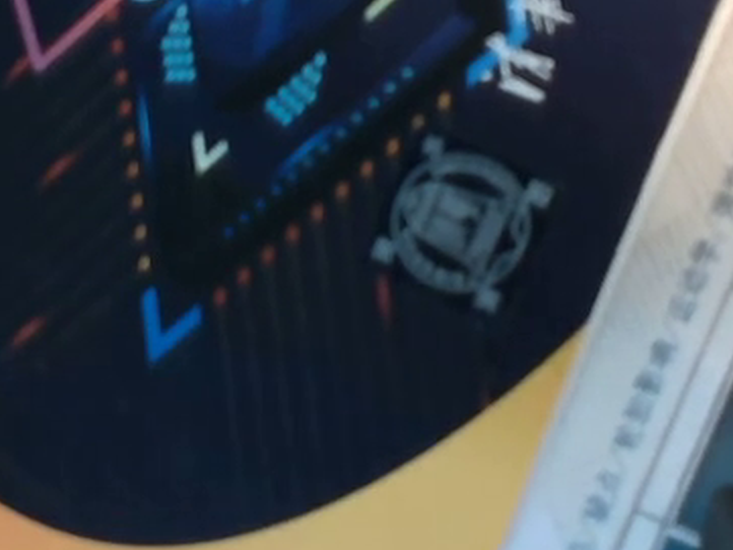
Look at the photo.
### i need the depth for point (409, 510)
13 centimetres.

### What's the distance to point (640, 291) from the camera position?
13 centimetres.

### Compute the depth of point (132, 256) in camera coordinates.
14 centimetres.

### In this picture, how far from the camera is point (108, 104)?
14 centimetres.

